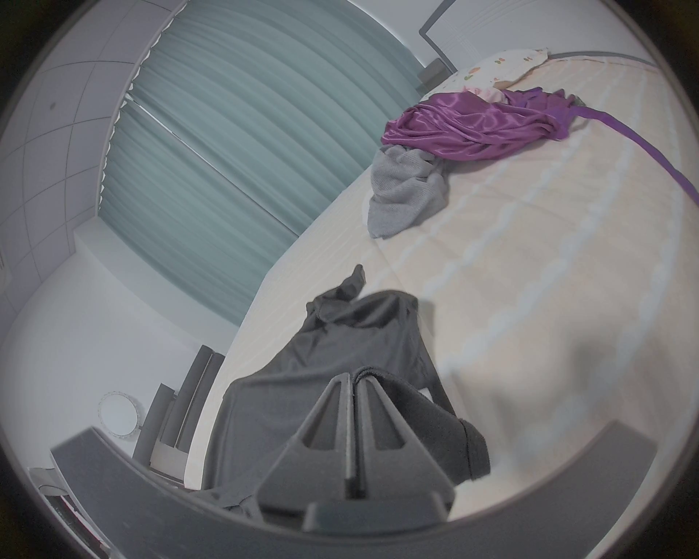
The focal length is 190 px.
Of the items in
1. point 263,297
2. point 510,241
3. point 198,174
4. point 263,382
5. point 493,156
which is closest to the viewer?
point 510,241

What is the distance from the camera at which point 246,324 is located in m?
0.86

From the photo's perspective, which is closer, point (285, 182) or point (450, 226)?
point (450, 226)

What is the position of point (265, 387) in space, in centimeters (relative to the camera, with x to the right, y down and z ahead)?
(-15.7, 20.3, 30.9)

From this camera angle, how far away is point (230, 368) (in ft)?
2.01

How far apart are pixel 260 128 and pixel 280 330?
59.15 inches

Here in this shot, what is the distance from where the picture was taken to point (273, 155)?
1228 millimetres

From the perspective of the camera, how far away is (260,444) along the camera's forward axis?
0.22 m

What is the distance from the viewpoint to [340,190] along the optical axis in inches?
55.91

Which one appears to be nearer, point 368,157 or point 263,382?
point 263,382

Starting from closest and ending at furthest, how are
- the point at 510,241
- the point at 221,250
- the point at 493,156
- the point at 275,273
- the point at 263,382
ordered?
the point at 510,241
the point at 493,156
the point at 263,382
the point at 275,273
the point at 221,250

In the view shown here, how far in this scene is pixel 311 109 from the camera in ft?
3.44

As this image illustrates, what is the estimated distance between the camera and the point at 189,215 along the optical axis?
1425 millimetres

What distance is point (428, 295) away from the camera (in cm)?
18.3

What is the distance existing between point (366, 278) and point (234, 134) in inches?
64.91

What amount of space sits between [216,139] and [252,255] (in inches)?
42.77

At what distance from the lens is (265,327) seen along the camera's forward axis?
55.6 centimetres

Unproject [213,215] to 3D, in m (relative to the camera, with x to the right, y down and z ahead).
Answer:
(-1.249, -0.595, 1.458)

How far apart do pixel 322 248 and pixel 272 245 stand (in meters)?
1.26

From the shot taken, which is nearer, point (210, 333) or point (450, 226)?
point (450, 226)

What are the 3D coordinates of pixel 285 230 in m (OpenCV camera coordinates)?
(-0.562, -0.440, 1.597)

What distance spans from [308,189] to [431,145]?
1358 millimetres

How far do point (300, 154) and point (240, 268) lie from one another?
1263mm
